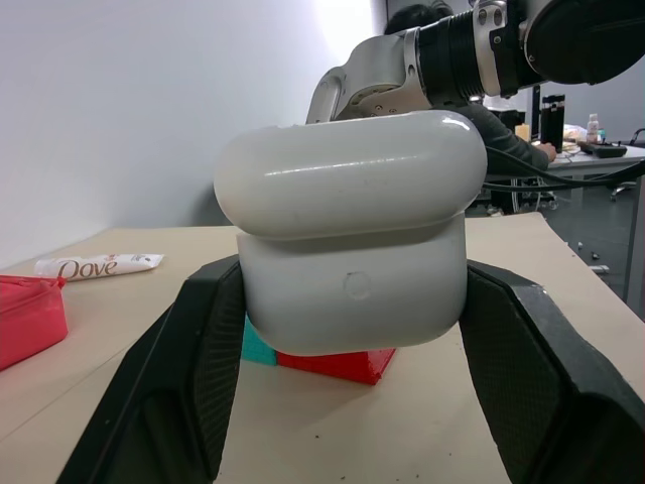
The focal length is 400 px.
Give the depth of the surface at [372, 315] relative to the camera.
approx. 85 millimeters
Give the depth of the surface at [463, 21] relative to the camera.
approx. 254 millimeters
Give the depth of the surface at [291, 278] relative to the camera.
approx. 84 millimeters
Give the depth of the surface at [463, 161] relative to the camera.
approx. 75 millimeters
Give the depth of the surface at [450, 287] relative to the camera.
approx. 84 millimeters
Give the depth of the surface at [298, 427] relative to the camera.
approx. 240 millimeters
